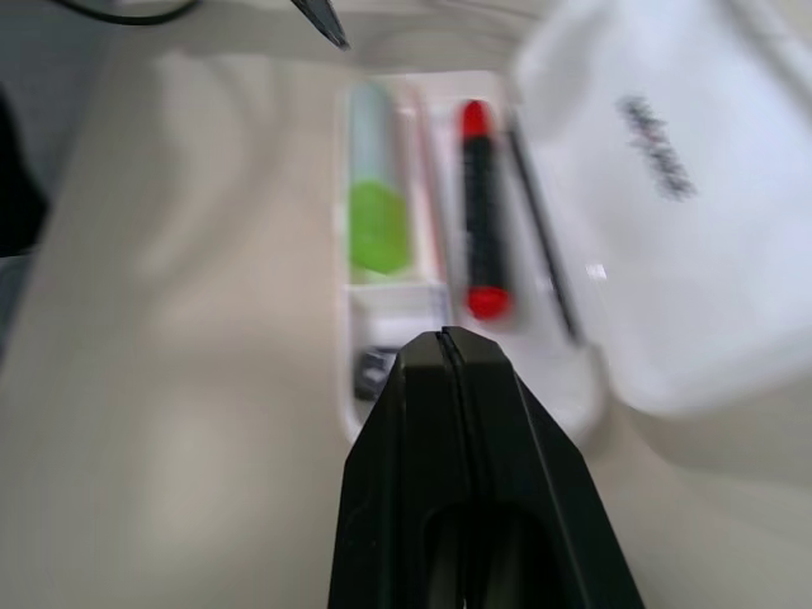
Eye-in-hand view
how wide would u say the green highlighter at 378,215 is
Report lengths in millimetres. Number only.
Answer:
21
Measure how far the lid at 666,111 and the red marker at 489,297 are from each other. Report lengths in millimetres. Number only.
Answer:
84
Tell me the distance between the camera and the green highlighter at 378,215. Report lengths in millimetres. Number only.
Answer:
196
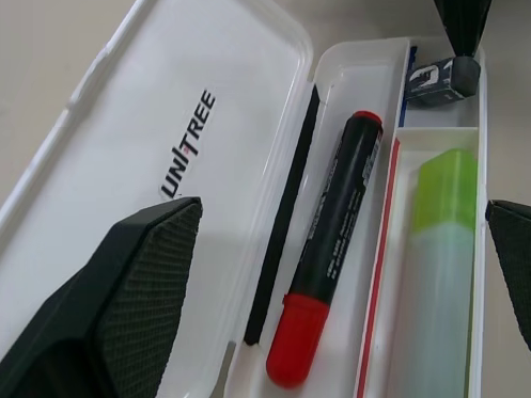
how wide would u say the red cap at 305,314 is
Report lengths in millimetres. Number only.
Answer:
15
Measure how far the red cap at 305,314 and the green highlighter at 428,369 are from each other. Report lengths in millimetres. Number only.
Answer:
44
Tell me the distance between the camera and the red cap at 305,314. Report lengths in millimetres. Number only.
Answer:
143
